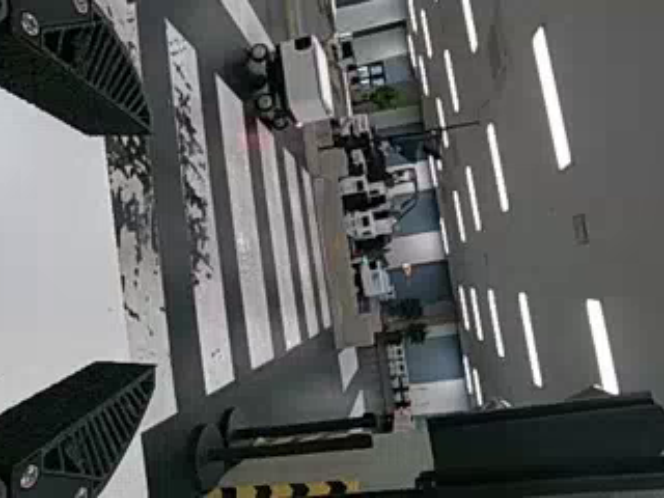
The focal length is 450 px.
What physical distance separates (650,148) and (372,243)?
7912mm

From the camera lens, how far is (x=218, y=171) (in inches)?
124.74

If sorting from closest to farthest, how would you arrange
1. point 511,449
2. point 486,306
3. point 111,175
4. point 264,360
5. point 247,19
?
point 511,449 → point 111,175 → point 264,360 → point 247,19 → point 486,306

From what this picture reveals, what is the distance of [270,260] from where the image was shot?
407.2cm

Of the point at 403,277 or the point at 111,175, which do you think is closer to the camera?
the point at 111,175

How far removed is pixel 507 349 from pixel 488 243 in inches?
71.66

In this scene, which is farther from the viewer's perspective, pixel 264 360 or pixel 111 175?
pixel 264 360

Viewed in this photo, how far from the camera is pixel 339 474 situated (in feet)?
7.708

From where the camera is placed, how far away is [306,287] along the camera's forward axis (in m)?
5.277

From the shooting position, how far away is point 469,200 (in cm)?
899.3

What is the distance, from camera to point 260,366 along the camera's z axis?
336.7 cm

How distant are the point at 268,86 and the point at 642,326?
3941 mm

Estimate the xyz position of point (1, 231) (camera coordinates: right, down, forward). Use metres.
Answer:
(-0.371, -0.020, 0.489)

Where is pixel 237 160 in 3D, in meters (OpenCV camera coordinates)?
(-0.762, -0.710, 3.603)

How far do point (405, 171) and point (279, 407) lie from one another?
10.124 metres

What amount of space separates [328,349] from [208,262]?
3.530 meters

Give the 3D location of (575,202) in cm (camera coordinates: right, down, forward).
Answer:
(210.3, -40.4, 394.1)

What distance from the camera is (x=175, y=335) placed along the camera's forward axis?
2.252 metres

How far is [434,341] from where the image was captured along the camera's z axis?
14.557 meters

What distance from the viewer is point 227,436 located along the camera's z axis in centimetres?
260.0

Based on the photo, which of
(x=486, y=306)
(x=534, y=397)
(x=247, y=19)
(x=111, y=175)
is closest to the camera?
(x=111, y=175)

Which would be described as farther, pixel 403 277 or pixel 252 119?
pixel 403 277

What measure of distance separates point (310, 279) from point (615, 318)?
10.422ft
